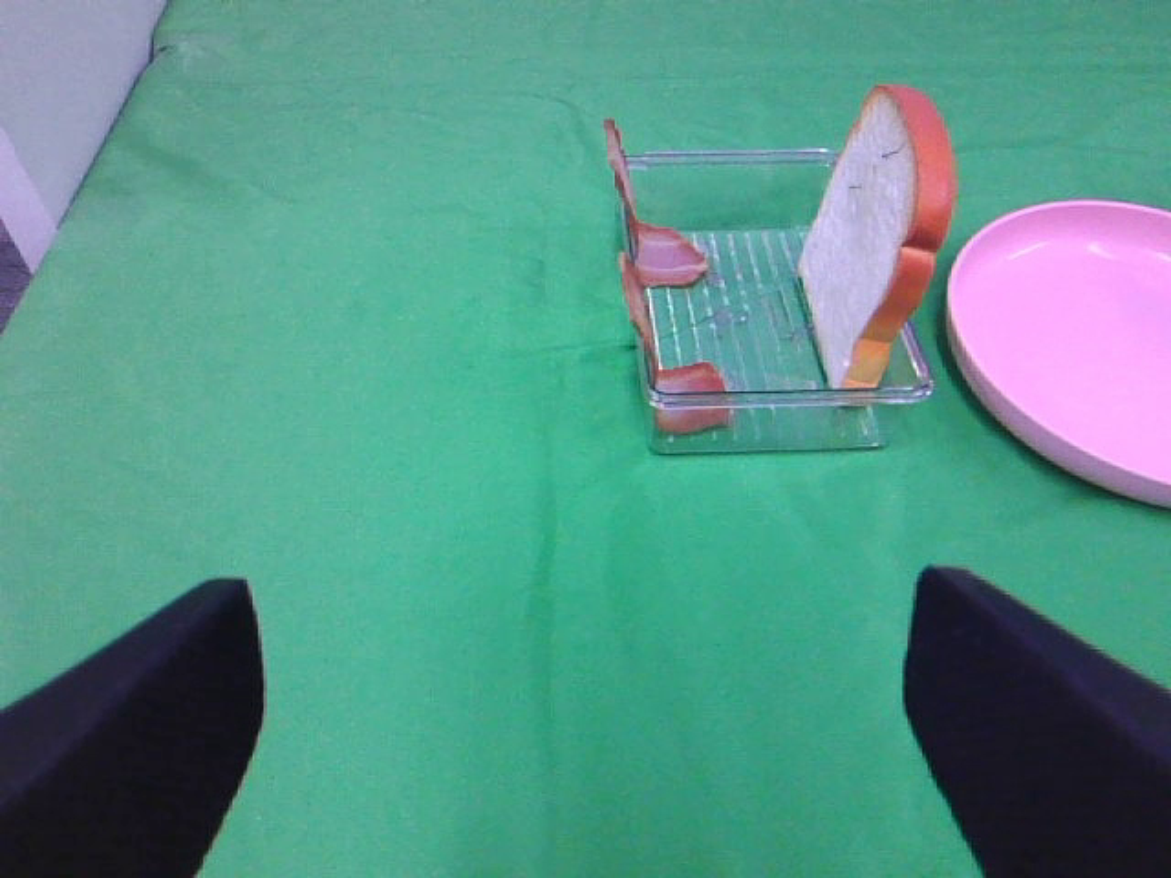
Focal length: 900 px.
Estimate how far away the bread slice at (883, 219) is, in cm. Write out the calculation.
Actual size ≈ 13.9 cm
Endpoints: (825, 369), (931, 99)
Size in pixels = √((931 - 825)² + (369 - 99)²) = 290 px
Distance from the camera = focal length × actual size / size in pixels = 900 × 13.9 / 290 = 43.1 cm
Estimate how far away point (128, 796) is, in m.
0.088
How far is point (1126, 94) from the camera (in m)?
0.673
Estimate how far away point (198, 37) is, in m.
0.697
